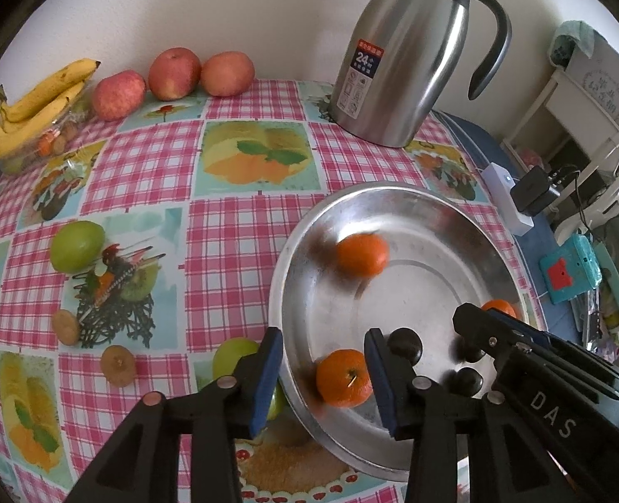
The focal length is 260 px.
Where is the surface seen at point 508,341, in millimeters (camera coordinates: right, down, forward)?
(83, 37, 78)

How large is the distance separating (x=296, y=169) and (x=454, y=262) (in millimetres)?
177

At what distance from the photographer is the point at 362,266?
0.183 metres

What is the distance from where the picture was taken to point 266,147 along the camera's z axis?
243 millimetres

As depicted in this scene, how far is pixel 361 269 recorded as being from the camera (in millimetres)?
185

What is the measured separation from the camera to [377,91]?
0.234 m

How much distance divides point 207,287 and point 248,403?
0.118m

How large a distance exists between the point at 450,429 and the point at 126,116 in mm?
421

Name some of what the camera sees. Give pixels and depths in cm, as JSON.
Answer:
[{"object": "steel thermos jug", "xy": [400, 56], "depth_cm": 19.3}, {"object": "tangerine", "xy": [343, 378], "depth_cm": 13.0}, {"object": "steel basin", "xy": [433, 206], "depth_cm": 21.7}]

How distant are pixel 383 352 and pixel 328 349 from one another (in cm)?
7.4

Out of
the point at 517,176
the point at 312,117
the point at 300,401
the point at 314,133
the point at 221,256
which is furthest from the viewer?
the point at 517,176

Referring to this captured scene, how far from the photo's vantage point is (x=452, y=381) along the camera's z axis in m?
0.163

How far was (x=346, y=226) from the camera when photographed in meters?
0.200

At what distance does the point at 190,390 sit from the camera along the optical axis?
0.133 m

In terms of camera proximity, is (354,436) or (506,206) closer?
(354,436)

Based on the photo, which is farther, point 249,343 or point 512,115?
point 512,115

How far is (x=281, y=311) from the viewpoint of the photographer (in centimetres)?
13.9

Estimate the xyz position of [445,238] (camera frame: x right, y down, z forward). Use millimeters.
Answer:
(133, -14, 225)
